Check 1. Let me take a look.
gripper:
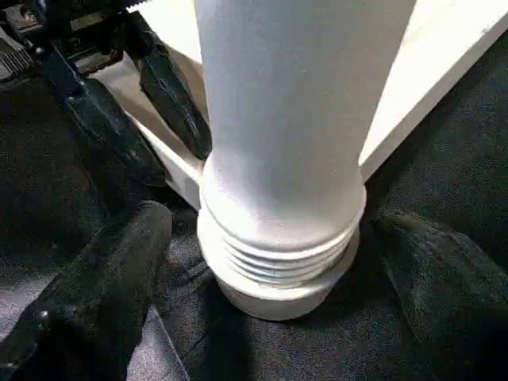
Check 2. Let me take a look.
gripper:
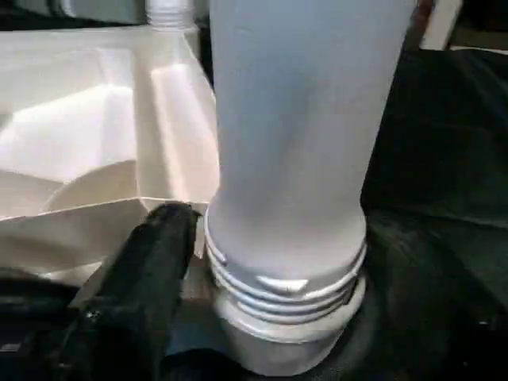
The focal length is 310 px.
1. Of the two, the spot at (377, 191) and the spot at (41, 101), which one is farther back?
spot at (41, 101)
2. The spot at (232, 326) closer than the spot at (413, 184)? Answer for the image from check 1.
Yes
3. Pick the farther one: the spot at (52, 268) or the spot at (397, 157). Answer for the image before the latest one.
spot at (397, 157)
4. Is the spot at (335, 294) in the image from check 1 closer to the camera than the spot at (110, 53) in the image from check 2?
Yes
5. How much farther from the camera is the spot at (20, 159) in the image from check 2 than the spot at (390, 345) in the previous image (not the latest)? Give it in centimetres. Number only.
10.1
